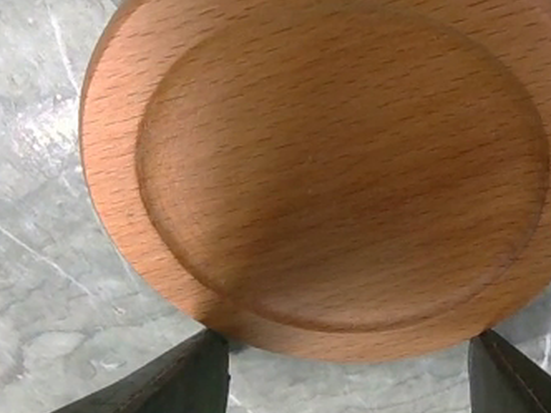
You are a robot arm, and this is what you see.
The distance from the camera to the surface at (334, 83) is 101 millimeters.
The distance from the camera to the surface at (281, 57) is 100 millimeters.
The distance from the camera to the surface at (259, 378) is 159 millimeters.
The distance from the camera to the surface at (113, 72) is 104 millimeters.
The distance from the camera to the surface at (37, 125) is 121 millimeters.
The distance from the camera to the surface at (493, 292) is 123 millimeters.
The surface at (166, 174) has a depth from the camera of 116 millimeters.
